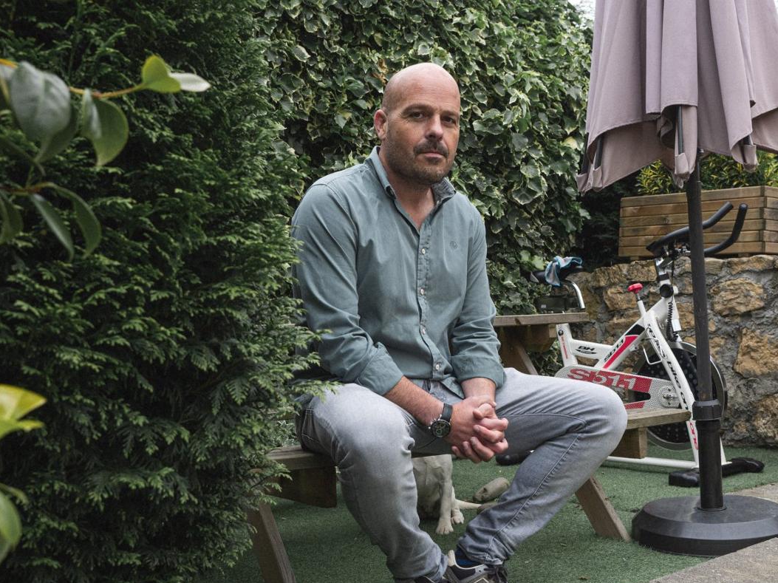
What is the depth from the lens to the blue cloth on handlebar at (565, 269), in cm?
477.0
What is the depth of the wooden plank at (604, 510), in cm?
298.2
